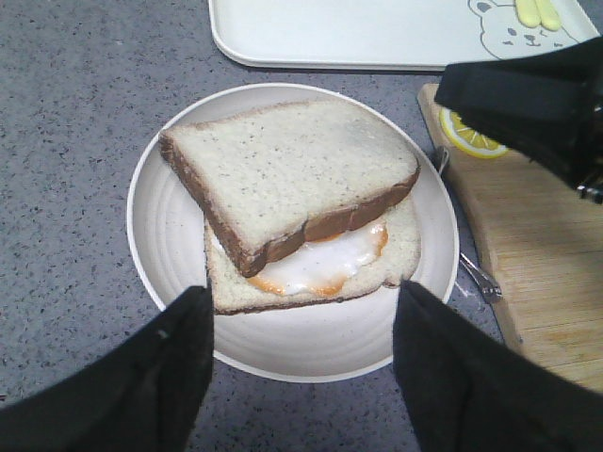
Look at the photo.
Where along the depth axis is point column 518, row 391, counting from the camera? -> 7.0 cm
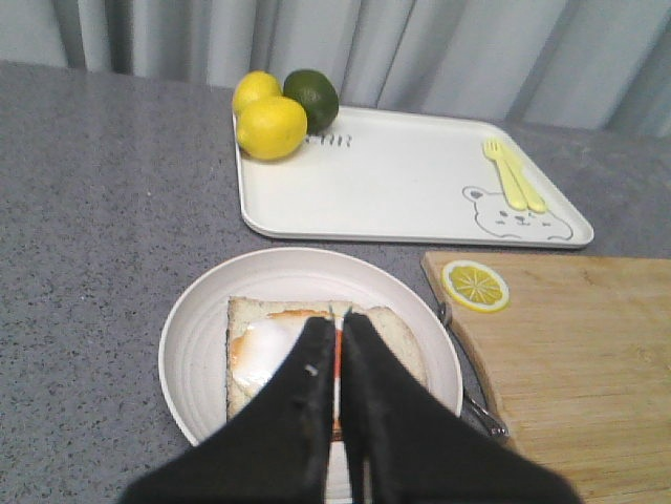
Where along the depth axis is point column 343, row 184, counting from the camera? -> 55.6 cm
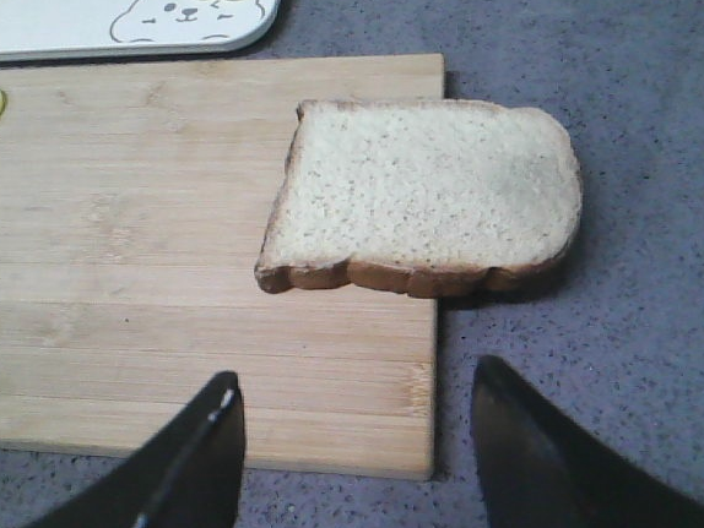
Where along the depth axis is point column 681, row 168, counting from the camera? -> 30.0 cm
